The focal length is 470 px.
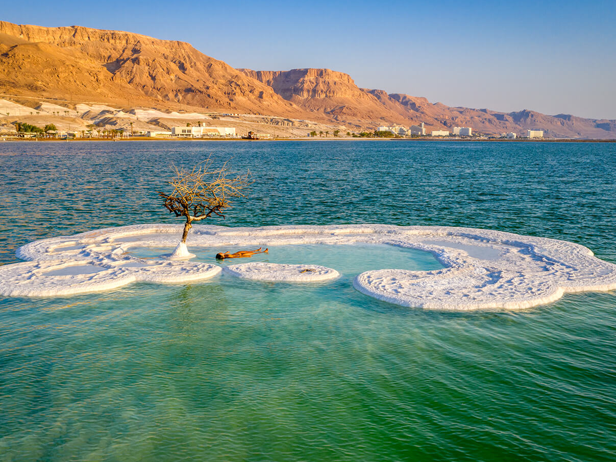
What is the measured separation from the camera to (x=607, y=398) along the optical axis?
40.2 ft

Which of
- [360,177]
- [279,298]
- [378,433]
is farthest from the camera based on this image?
[360,177]

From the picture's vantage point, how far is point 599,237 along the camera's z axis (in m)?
32.3

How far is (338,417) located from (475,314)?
8.55 meters

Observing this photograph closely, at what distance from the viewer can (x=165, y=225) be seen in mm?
32592

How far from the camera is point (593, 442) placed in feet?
34.2

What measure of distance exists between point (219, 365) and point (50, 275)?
39.5 ft

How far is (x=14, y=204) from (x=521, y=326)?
1759 inches

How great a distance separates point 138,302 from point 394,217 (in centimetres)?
2645

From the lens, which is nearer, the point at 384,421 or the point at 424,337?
the point at 384,421

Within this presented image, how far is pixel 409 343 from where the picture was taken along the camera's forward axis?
15014mm

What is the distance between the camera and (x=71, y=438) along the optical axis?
10032 millimetres

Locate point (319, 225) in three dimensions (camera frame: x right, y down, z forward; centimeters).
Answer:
(80, -37, 3356)

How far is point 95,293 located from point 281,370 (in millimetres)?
10166

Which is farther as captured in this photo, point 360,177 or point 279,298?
point 360,177

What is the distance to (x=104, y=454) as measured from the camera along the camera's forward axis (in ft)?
31.4

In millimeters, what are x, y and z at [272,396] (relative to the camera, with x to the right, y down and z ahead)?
(-908, 4197, 11842)

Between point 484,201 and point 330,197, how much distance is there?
16.6 m

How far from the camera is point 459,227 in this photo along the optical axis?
3341cm

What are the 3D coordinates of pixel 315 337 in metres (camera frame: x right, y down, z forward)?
(0.25, 3.50, 15.36)

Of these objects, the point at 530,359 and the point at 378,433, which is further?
the point at 530,359

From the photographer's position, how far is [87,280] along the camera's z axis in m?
20.2

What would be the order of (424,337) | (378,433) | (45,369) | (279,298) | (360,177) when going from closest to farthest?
(378,433) → (45,369) → (424,337) → (279,298) → (360,177)
